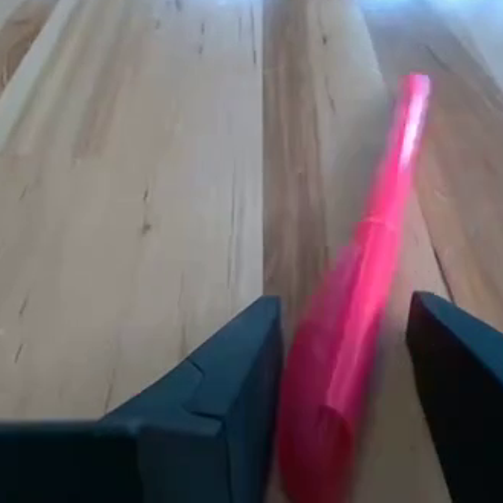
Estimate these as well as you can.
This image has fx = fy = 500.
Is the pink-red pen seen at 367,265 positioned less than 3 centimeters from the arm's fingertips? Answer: yes
